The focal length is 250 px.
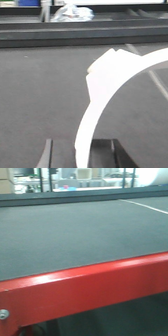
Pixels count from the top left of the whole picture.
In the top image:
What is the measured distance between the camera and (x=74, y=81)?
919mm

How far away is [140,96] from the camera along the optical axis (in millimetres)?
830

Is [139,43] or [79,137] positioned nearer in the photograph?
[79,137]

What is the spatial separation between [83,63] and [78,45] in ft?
0.629

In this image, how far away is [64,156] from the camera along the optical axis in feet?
0.322

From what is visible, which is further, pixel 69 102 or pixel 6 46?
pixel 6 46

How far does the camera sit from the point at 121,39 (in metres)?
1.229

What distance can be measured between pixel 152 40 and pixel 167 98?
52.7cm

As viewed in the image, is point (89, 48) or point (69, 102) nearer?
point (69, 102)

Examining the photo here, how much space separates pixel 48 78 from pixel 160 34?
0.646 meters

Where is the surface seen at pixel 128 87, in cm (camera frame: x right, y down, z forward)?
(15.8, 1.3, 88.4)

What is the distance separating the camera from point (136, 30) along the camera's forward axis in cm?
123.6

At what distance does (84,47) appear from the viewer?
1226 mm

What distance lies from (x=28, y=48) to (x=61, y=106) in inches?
21.32

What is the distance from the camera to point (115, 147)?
10.7cm

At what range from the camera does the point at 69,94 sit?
32.90 inches

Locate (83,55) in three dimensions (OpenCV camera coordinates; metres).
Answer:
(-0.003, -0.131, 1.142)
